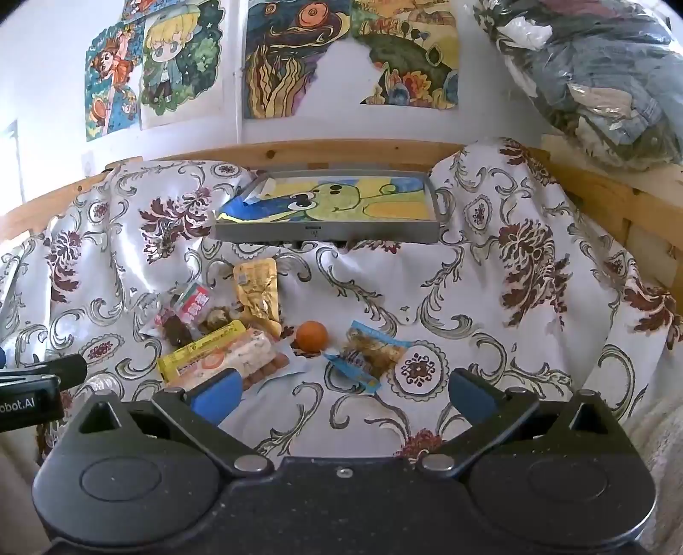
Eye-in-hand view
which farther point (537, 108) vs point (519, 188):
point (537, 108)
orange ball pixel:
(312, 335)
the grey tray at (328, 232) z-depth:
0.450 metres
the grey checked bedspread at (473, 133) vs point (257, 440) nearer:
grey checked bedspread not found
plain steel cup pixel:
no plain steel cup in this image
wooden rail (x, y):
(325, 149)
